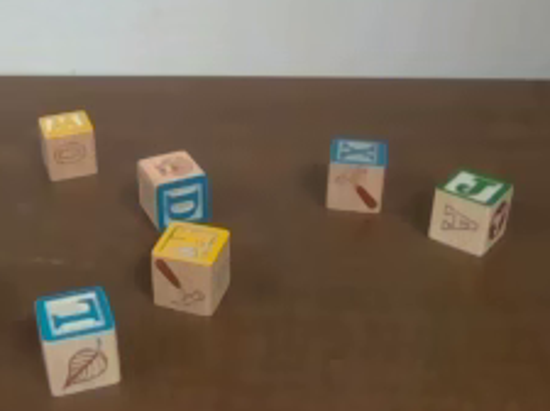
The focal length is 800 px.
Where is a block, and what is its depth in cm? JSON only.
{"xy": [72, 311], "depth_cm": 33.6}
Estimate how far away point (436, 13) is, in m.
0.601
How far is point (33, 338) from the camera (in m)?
0.369
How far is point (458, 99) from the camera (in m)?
0.591
